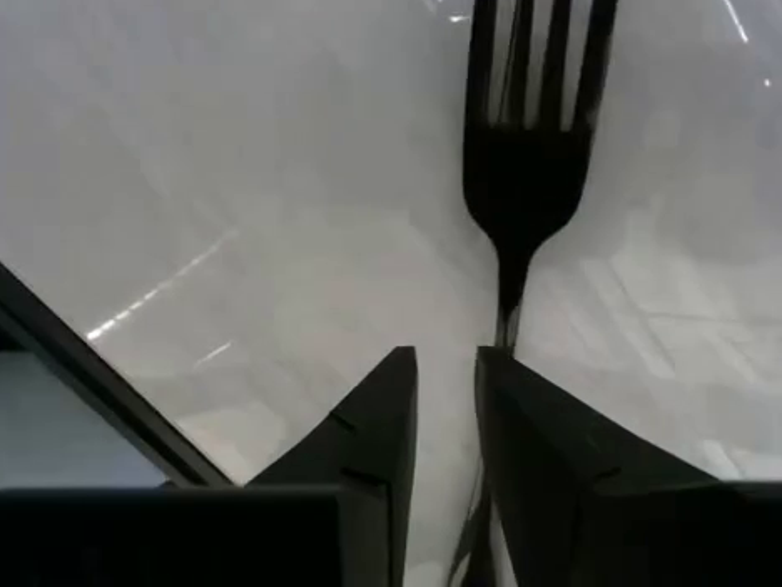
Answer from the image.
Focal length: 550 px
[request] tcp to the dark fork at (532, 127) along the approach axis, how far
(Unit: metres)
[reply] 0.013 metres.
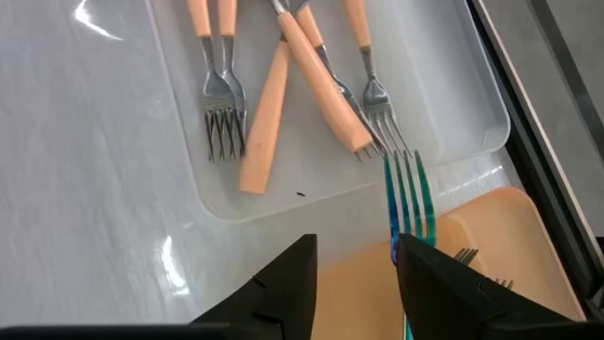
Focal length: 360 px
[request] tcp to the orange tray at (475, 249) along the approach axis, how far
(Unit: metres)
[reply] 0.134 metres.
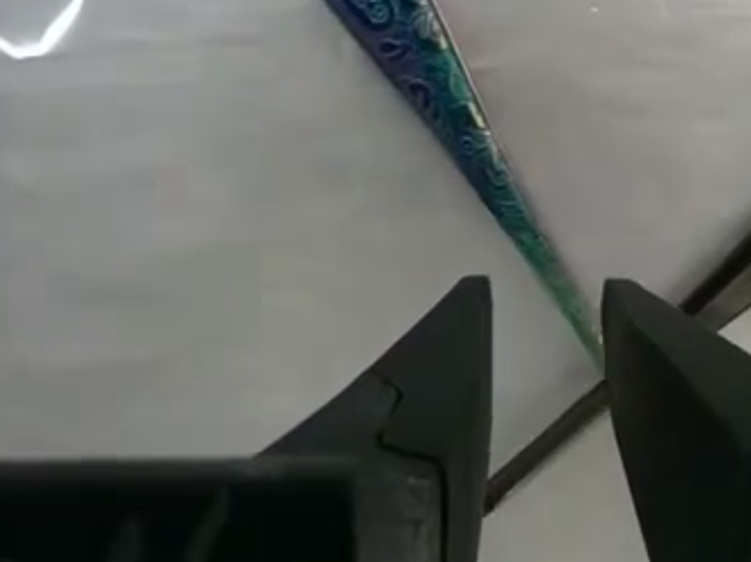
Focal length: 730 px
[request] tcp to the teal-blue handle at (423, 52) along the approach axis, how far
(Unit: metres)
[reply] 0.027 metres.
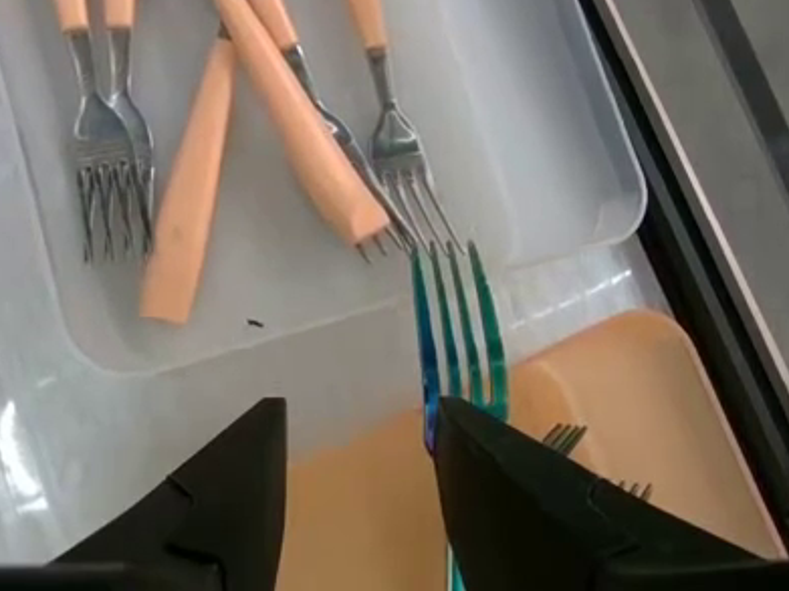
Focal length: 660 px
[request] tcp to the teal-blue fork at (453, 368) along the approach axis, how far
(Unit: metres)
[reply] 0.078 metres.
